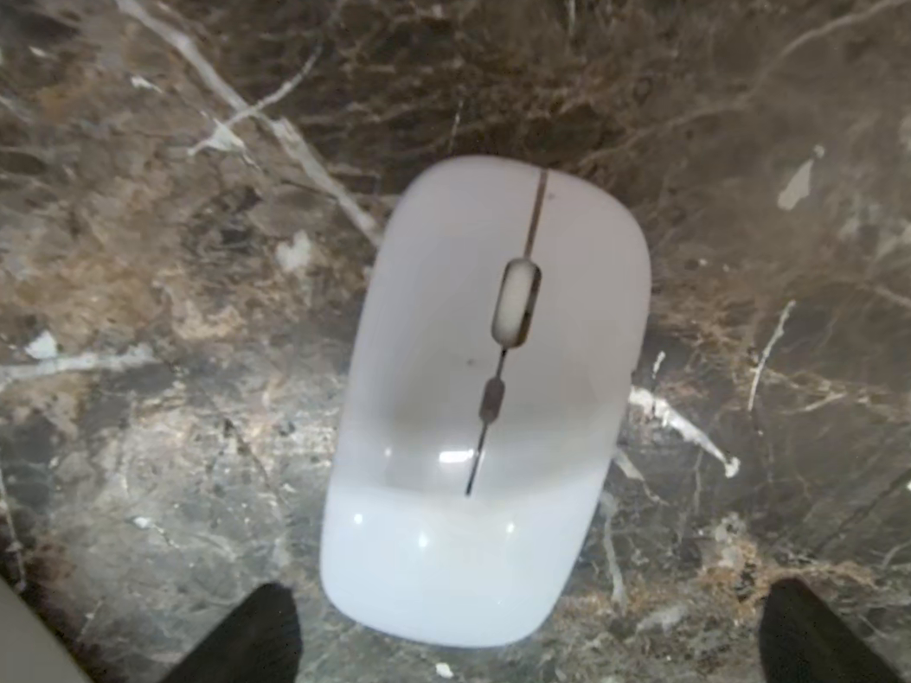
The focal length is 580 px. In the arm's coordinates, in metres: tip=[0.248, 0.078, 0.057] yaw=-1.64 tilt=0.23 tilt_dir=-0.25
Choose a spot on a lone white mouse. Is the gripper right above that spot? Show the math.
Lone white mouse: pixel (484, 395)
Where the gripper would land: (527, 515)
Error right in the image: about -0.009 m
Error up in the image: about 0.025 m
Image right, in the arm's axes = (cos(yaw), sin(yaw)) = (cos(-1.64), sin(-1.64)) = (-0.069, -0.998)
Image up, in the arm's axes = (-sin(yaw), cos(yaw)) = (0.998, -0.069)
Move = error right * image right + error up * image up = -0.009 * (-0.069, -0.998) + 0.025 * (0.998, -0.069) = (0.026, 0.007) m
Target = tip + move = (0.248, 0.078) + (0.026, 0.007) = (0.274, 0.085) m
Distance to move = sqrt(0.026^2 + 0.007^2) = 0.027 m
Lined up (within 0.02 m)? 0.027 >= 0.02, so no
